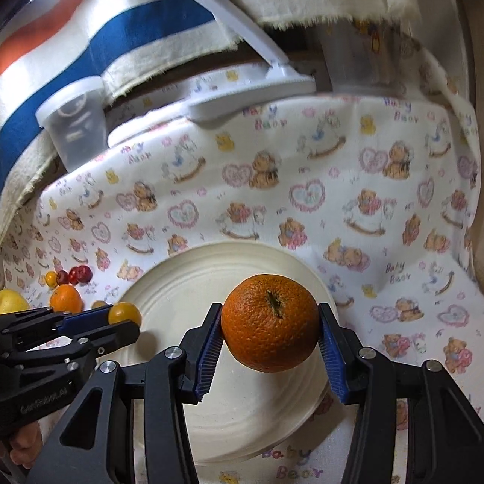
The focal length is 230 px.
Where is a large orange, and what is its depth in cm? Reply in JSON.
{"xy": [269, 318], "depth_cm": 9.3}
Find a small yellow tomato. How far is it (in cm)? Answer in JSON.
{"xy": [123, 311], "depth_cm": 14.8}
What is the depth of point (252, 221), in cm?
24.2
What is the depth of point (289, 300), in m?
0.100
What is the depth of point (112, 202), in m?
0.220
